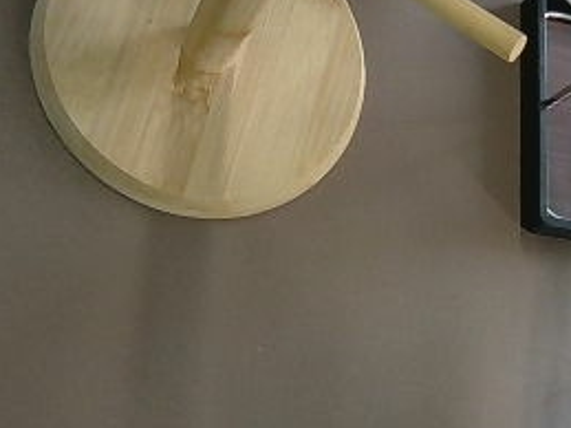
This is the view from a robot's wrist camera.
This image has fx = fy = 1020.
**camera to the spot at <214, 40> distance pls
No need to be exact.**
42 cm

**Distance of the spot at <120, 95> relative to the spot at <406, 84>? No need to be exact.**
14 cm

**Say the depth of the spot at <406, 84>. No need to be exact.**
49 cm

